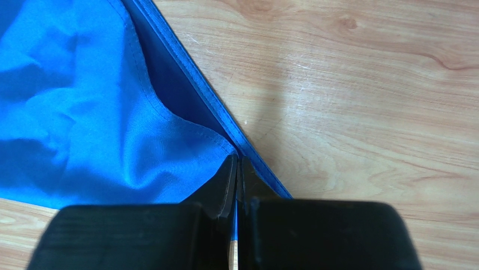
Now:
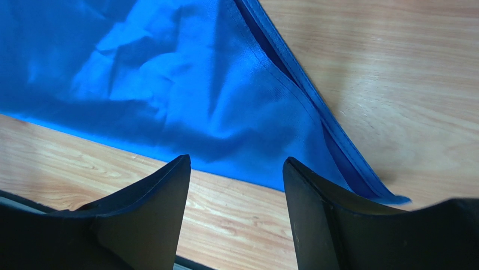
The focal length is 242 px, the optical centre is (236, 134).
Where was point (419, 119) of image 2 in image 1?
[346, 148]
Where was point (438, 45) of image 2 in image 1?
[359, 77]
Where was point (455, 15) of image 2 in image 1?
[372, 48]
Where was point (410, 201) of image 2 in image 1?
hidden
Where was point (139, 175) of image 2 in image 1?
[41, 219]
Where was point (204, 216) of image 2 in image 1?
hidden
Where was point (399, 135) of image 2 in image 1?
[328, 164]
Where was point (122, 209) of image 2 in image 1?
on the gripper
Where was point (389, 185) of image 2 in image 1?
hidden
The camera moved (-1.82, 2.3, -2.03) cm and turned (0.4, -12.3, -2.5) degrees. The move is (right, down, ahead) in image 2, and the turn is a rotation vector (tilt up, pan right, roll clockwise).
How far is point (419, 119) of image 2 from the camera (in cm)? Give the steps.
Same point in image 1: (346, 148)
Lens distortion: small
Corrected for the turn = (346, 148) rotated by (-0.4, 12.3, 2.5) degrees = (416, 158)
Shift in y = 158 - 119 = 39 px
Pixels from centre = 158 - 134 = 24 px
Depth = (focal length * move down - pixels from centre * move ahead) / shift = (242 * 2.3 - 24 * (-2.03)) / 39 = (556.6 - (-48.72)) / 39 = 605.32 / 39 = 15.5 cm
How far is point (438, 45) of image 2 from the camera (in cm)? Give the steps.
Same point in image 1: (359, 77)
Lens distortion: small
Corrected for the turn = (359, 77) rotated by (-0.4, 12.3, 2.5) degrees = (436, 78)
Shift in y = 78 - 45 = 33 px
Pixels from centre = 78 - 134 = -56 px
Depth = (focal length * move down - pixels from centre * move ahead) / shift = (242 * 2.3 - (-56) * (-2.03)) / 33 = (556.6 - 113.68) / 33 = 442.92 / 33 = 13.4 cm
